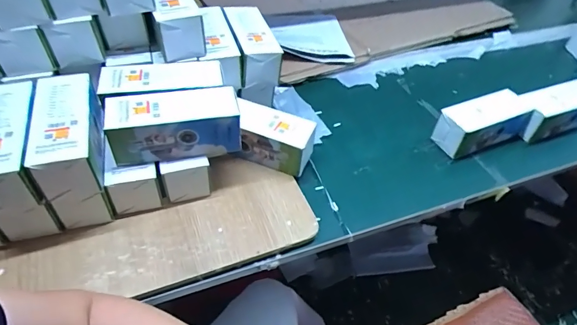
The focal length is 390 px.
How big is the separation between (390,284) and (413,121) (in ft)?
2.448

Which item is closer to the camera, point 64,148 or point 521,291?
point 64,148

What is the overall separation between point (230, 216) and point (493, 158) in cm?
52.9

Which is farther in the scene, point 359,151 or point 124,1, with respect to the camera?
point 359,151

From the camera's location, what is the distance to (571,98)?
0.816m

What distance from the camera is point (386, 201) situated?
66.2 centimetres

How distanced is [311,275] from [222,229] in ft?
2.744

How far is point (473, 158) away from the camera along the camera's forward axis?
29.70 inches

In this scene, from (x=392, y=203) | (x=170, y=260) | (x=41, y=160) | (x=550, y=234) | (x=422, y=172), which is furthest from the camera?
(x=550, y=234)

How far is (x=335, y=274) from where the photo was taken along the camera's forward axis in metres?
1.363

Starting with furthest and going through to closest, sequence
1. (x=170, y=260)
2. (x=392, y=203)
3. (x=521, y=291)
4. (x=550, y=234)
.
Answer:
(x=550, y=234), (x=521, y=291), (x=392, y=203), (x=170, y=260)

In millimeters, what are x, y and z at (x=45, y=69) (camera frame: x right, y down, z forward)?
(-352, -135, 565)

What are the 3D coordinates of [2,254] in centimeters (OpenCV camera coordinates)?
(-38.8, 12.5, 52.8)

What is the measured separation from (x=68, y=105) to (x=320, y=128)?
0.430 m

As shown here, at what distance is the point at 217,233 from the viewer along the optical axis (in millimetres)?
576

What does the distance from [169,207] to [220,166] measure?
121 mm

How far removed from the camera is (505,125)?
0.744 metres

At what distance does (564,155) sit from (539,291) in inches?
32.70

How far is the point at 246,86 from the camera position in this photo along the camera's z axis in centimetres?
69.8

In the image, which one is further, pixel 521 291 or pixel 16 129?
pixel 521 291

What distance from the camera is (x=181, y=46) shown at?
61.8 cm

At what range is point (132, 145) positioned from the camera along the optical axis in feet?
1.741

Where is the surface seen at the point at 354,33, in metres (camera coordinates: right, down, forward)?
(0.189, -0.370, 1.116)
